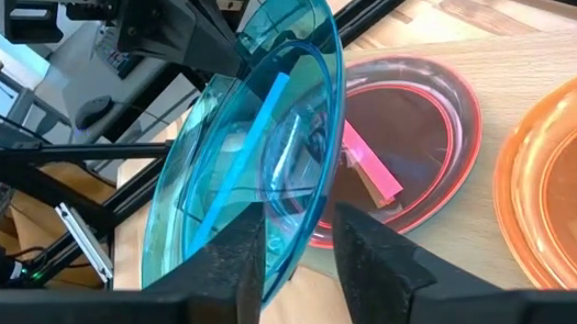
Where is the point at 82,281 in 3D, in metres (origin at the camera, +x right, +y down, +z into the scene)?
(-0.521, 0.304, 0.874)

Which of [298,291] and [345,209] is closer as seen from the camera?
[345,209]

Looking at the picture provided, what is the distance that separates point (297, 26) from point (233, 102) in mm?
58

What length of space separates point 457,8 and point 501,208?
422 millimetres

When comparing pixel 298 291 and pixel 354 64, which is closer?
pixel 354 64

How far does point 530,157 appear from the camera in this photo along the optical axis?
19.4 cm

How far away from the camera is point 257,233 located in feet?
0.269

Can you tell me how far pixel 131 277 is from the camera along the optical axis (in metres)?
0.550

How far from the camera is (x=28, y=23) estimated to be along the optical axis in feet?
0.579

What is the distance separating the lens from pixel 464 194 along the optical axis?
20.2 centimetres

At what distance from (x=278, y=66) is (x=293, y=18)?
0.027m

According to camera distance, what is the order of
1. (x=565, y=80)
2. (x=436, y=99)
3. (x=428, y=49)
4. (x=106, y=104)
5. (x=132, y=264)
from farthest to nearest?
(x=106, y=104) > (x=132, y=264) > (x=428, y=49) > (x=436, y=99) > (x=565, y=80)

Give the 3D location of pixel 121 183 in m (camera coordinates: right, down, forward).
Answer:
(-0.343, 0.045, 0.712)

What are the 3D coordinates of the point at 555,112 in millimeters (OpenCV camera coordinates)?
(142, -26, 195)

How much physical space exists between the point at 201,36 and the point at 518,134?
0.183 meters

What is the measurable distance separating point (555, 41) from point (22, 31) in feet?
1.017

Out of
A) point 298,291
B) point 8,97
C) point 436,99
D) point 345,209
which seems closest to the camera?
point 345,209

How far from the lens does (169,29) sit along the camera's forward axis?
0.208m

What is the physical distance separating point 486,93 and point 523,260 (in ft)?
0.370

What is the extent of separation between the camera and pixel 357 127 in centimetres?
26.9

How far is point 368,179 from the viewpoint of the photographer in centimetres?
23.9

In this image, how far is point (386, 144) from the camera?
0.812 ft

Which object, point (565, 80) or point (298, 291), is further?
point (298, 291)
